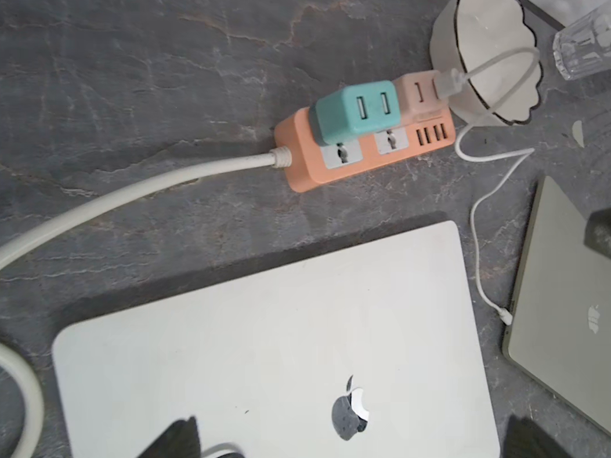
how far is the teal block off the gripper centerline, left or right (meters)? Use a full sentence.
The sideways correction needed to align the end effector with the teal block is 0.006 metres to the right.
In gripper-forward terms, how far away is the teal block from the tips (meters)? Use a full sentence.
In the gripper's forward direction, the gap from the tips to the teal block measures 0.166 metres.
is the orange power strip on the gripper's right side
no
For the gripper to line up with the teal block, what vertical move in the gripper's frame is needed (meters)? Use a full sentence.
In tool coordinates, the vertical delta from the gripper's pointing axis to the teal block is 0.036 metres up.
would 0.08 metres of forward travel leave the gripper short of the orange power strip
yes
